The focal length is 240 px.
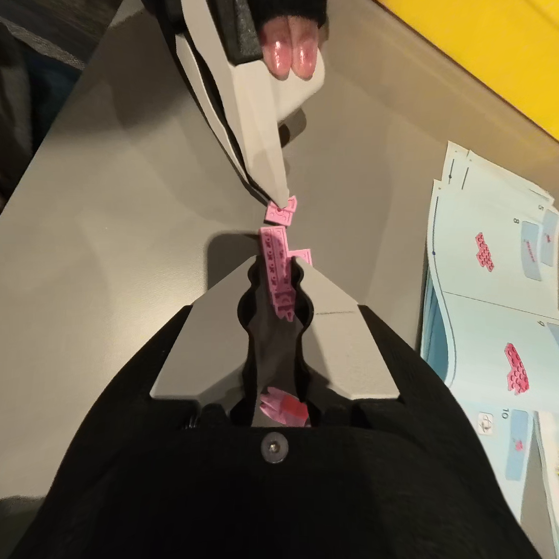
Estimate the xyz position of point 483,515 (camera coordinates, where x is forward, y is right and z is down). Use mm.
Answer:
(44, 37, 43)

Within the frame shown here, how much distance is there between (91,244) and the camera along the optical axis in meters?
0.13

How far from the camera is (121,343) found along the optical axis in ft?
0.43

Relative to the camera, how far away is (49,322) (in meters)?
0.12

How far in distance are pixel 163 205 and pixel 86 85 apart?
78 millimetres

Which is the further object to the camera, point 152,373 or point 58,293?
point 58,293

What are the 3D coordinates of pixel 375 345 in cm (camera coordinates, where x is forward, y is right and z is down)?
(7.8, 3.1, 2.2)

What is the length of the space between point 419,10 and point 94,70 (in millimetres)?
240

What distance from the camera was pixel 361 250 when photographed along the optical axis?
6.95 inches

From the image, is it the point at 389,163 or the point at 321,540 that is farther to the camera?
the point at 389,163

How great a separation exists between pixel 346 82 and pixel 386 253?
133 mm

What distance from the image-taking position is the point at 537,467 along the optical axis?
205mm

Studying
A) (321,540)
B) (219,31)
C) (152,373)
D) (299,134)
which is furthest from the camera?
(299,134)

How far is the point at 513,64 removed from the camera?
198 millimetres

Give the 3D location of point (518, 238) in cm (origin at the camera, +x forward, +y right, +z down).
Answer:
(21.8, 21.4, -3.6)

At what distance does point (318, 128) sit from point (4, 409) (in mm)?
245

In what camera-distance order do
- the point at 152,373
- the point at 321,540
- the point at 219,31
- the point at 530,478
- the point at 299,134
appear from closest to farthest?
1. the point at 321,540
2. the point at 152,373
3. the point at 219,31
4. the point at 299,134
5. the point at 530,478

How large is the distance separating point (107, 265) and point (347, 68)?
0.22m

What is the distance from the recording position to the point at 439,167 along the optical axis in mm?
202

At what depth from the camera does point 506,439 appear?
0.20 m

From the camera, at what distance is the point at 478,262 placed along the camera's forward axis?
0.655 feet

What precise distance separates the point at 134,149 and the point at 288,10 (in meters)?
0.10
